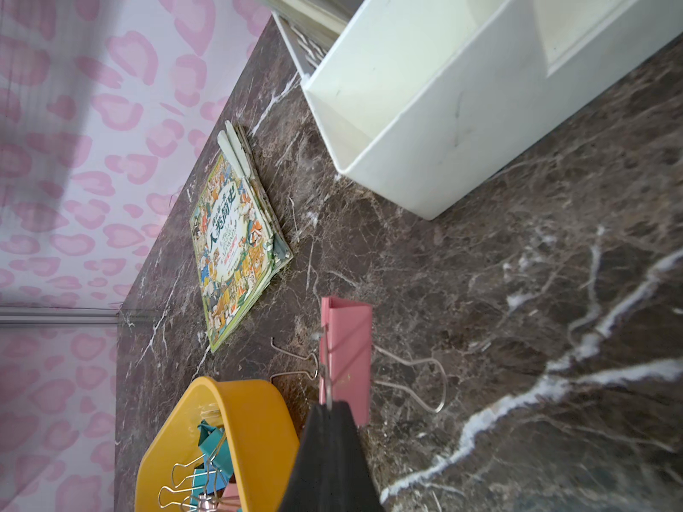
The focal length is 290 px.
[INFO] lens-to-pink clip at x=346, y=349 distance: 93mm.
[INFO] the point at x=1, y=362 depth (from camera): 578mm.
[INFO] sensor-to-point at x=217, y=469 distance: 280mm.
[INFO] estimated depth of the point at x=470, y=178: 170mm.
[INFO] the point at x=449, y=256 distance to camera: 185mm.
